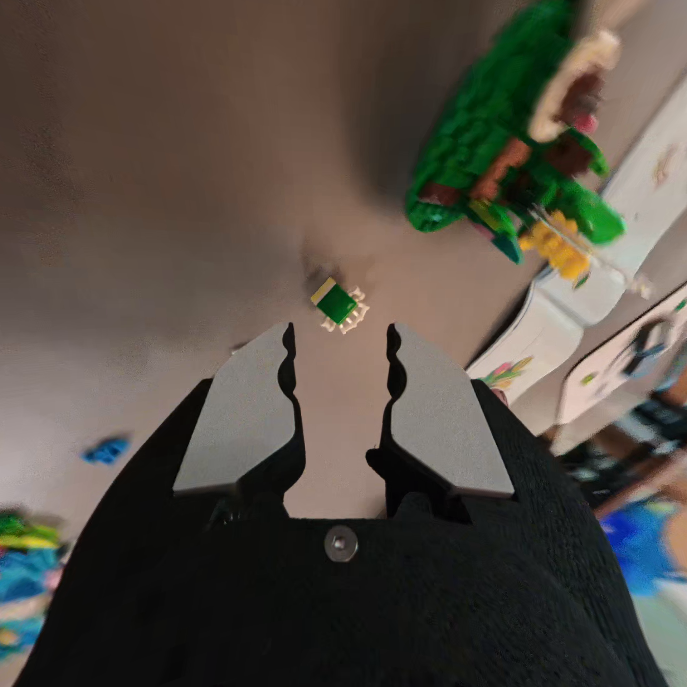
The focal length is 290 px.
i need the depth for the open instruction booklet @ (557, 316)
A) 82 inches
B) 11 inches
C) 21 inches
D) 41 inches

B)

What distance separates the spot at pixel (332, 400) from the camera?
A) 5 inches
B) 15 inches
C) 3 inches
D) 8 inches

D)

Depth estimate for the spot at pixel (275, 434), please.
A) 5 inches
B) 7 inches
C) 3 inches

C)

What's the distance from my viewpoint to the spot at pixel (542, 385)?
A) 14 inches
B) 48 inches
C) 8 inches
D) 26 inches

A)

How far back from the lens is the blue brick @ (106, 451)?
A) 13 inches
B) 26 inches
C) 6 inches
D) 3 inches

C)

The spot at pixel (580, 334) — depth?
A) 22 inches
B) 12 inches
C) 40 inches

B)

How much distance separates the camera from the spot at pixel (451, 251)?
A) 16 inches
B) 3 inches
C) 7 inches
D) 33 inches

C)

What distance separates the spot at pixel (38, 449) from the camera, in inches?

6 inches

